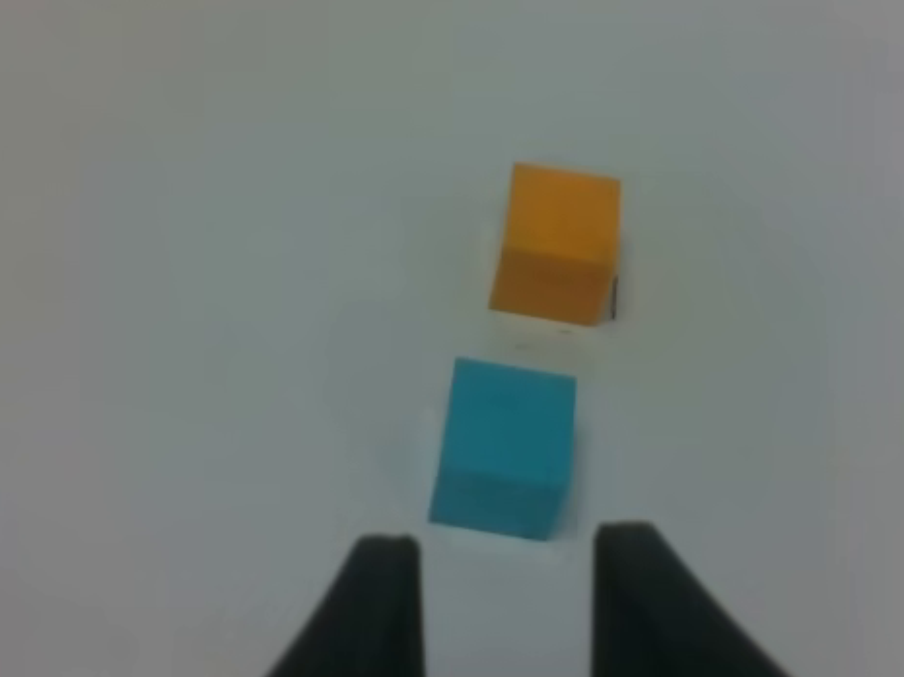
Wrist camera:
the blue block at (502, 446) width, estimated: 4.0 centimeters
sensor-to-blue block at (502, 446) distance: 36.1 centimeters
